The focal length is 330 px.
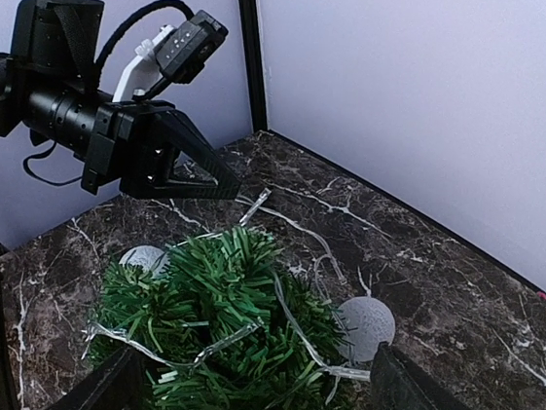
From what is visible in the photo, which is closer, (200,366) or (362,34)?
(200,366)

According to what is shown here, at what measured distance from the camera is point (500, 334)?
37.0cm

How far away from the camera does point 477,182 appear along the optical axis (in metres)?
0.473

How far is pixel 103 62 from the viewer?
8.58 inches

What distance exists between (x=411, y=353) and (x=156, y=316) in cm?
35.5

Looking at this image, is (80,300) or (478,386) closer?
(478,386)

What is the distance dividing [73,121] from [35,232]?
569 millimetres

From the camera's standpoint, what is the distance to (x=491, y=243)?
0.491m

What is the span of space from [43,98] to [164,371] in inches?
9.14

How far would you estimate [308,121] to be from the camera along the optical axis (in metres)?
0.753

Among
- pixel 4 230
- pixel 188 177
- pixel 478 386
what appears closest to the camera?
pixel 188 177

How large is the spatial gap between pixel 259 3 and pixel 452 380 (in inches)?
31.72

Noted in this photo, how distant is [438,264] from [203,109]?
0.608 metres

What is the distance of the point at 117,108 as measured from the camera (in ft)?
0.636

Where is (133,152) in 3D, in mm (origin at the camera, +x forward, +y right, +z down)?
(220, -98, -37)

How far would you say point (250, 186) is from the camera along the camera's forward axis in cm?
66.3

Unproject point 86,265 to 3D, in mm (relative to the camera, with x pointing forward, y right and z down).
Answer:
(513, -325, 107)

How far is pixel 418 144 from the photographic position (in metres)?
0.542

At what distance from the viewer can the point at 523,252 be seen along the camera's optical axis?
0.443 metres

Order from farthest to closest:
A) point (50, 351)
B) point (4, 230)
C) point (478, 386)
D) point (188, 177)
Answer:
point (4, 230), point (50, 351), point (478, 386), point (188, 177)

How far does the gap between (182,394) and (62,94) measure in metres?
0.236

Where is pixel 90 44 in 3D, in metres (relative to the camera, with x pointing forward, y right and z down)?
(0.209, -0.139, -0.124)

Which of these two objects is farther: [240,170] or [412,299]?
[240,170]
